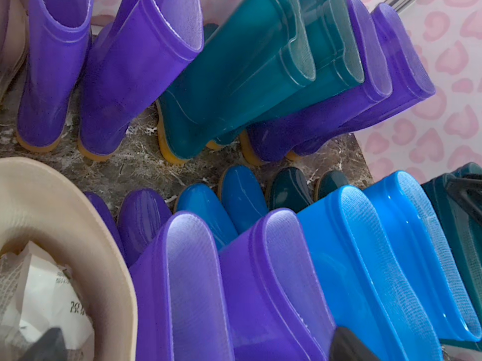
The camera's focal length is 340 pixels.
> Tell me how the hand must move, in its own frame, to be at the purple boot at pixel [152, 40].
It needs 1.5 in left, 1.6 in up and 9.3 in forward.
